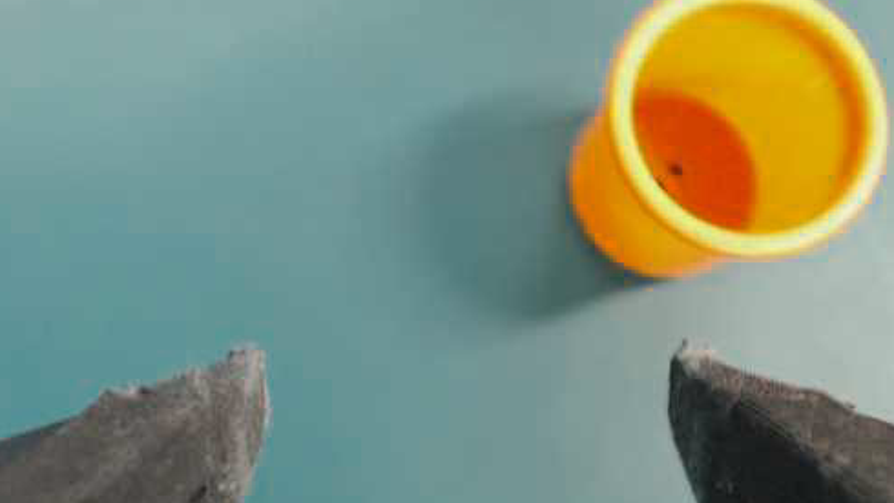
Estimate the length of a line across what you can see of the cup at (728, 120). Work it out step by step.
Real size ≈ 7.3 cm
Endpoints: (573, 150), (884, 91)
Apparent size = √((884 − 573)² + (150 − 91)²) = 317 px
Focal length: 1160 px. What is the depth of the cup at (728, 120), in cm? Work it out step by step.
Depth = focal length × real size / apparent size = 1160 × 7.3 / 317 = 26.7 cm
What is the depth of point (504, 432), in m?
0.28
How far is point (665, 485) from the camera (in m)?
0.29
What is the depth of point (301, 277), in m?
0.28
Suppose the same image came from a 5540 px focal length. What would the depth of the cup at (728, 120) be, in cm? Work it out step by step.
Depth = focal length × real size / apparent size = 5540 × 7.3 / 317 = 127.6 cm
